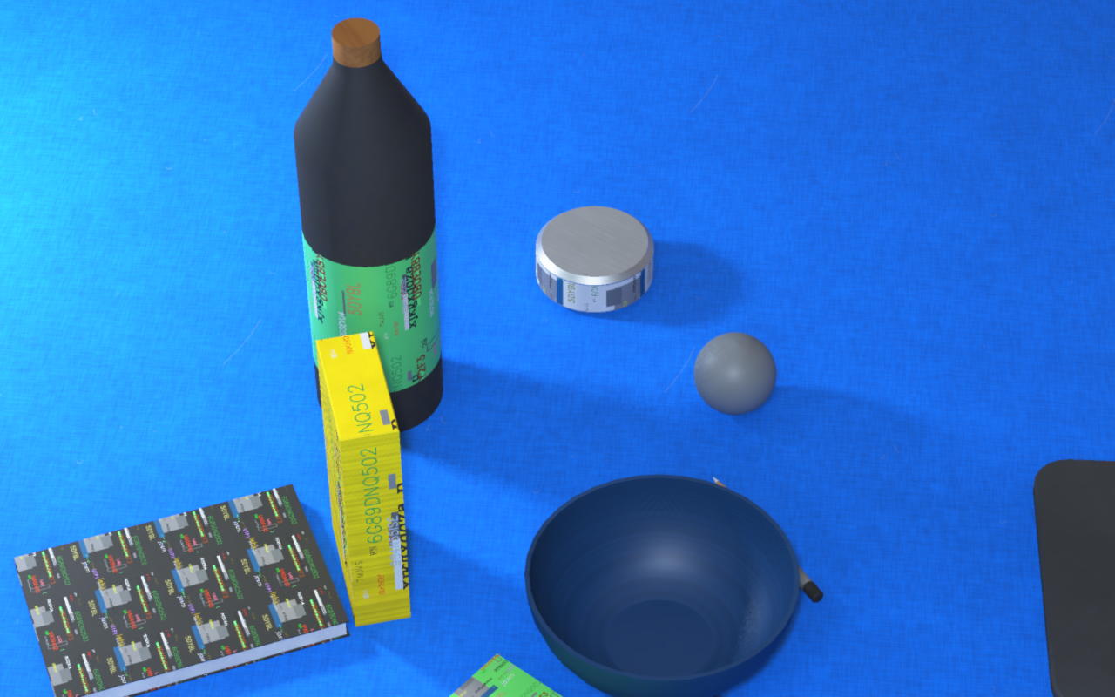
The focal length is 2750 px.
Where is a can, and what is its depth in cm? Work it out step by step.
Pixel: (594, 259)
Edge pixels: (536, 259), (652, 259)
Apparent size = 652 - 536 = 116 px
True size: about 8.3 cm
Distance = focal length * true size / apparent size = 2750 * 8.3 / 116 = 196.8 cm
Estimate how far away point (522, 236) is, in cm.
203.5
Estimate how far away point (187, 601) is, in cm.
175.9
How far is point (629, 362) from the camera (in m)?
1.94
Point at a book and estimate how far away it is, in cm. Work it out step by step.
Pixel: (181, 597)
Edge pixels: (36, 636), (324, 560)
Apparent size = sqrt((324 - 36)^2 + (636 - 560)^2) = 298 px
True size: about 18.8 cm
Distance = focal length * true size / apparent size = 2750 * 18.8 / 298 = 173.5 cm
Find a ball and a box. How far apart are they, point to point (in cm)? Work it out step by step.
Ball: at (734, 373), depth: about 186.0 cm
Box: at (364, 477), depth: about 167.0 cm
Difference across the image: about 24.5 cm
Depth difference = 186.0 - 167.0 = 19.0 cm
Straight-line distance = sqrt(difference across the image^2 + depth difference^2) = sqrt(24.5^2 + 19.0^2) = 31.0 cm
